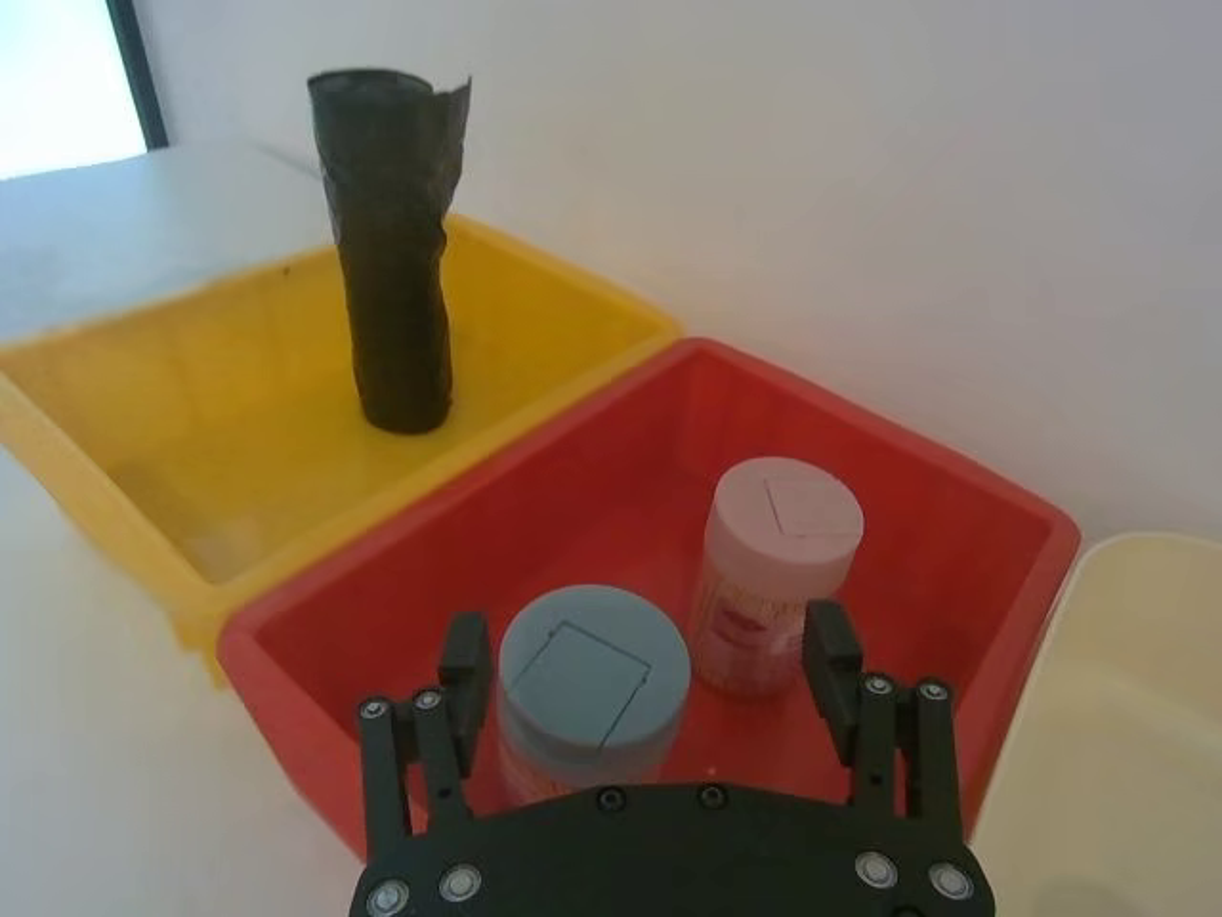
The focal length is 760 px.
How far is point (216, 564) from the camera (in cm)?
30.8
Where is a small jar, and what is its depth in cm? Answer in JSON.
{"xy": [783, 533], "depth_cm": 24.0}
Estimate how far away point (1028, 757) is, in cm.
28.0
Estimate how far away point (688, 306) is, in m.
0.442
